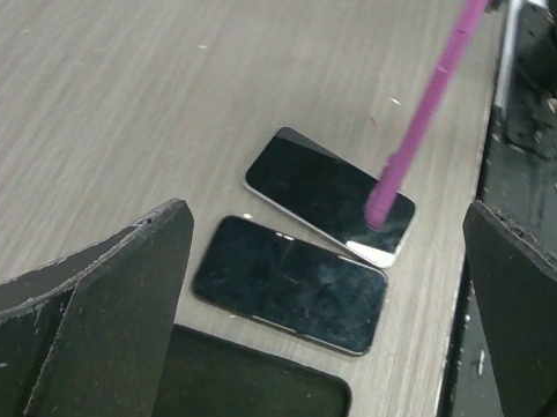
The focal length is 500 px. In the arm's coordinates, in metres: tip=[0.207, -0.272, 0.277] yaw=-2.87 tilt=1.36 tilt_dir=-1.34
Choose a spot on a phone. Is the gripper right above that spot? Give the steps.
Phone: at (275, 280)
Where the gripper would land: (270, 331)
Error right in the image: about 0.001 m
Error up in the image: about 0.038 m
Image right, in the arm's axes = (cos(yaw), sin(yaw)) = (cos(-2.87), sin(-2.87)) = (-0.963, -0.268)
Image up, in the arm's axes = (-sin(yaw), cos(yaw)) = (0.268, -0.963)
Move = error right * image right + error up * image up = 0.001 * (-0.963, -0.268) + 0.038 * (0.268, -0.963) = (0.009, -0.037) m
Goal = tip + move = (0.207, -0.272) + (0.009, -0.037) = (0.216, -0.309) m
Distance to move = sqrt(0.009^2 + (-0.037)^2) = 0.038 m
Lined up (within 0.02 m)? 0.038 >= 0.02, so no
